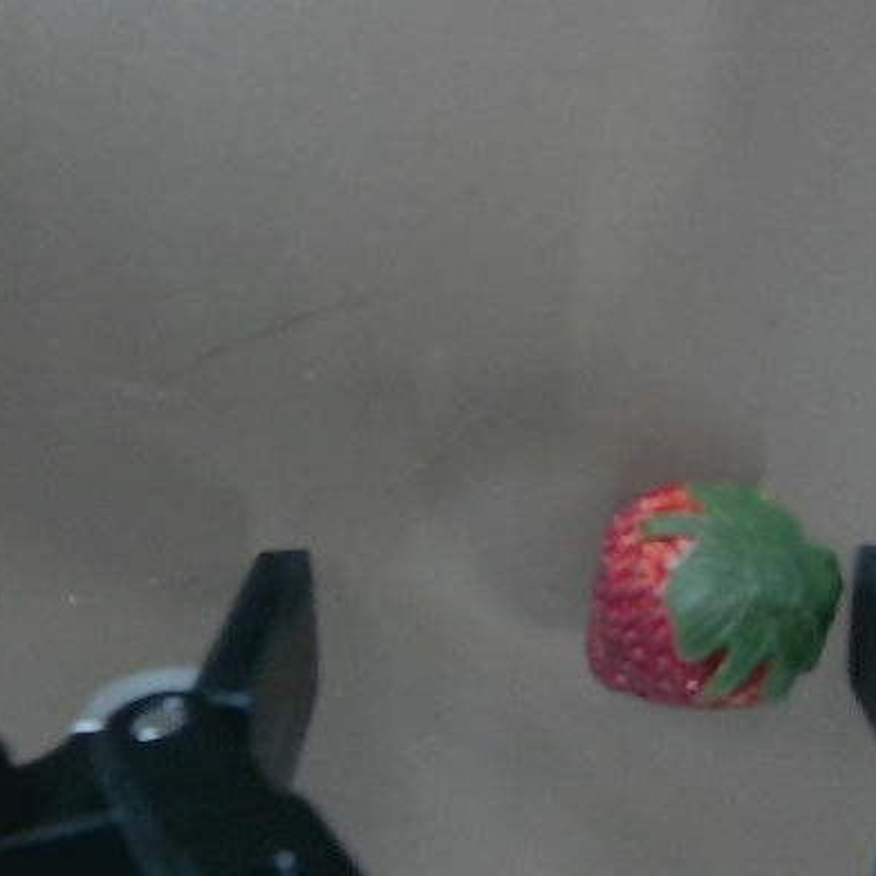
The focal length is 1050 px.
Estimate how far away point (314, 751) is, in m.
0.166
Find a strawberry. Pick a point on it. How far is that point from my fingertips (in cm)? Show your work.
Where the fingertips would meet: pixel (582, 589), depth ≈ 15.9 cm
Strawberry: pixel (715, 597), depth ≈ 12.8 cm
Ahead = object depth - fingertip depth = 12.8 - 15.9 = -3.1 cm
Right of the fingertips ≈ 1.4 cm
Down from the fingertips ≈ -0.7 cm
Straight-line distance = √(ahead² + right² + down²) = √((-3.1)² + 1.4² + (-0.7)²) = 3.5 cm
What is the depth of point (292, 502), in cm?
14.9
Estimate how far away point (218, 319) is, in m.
0.137
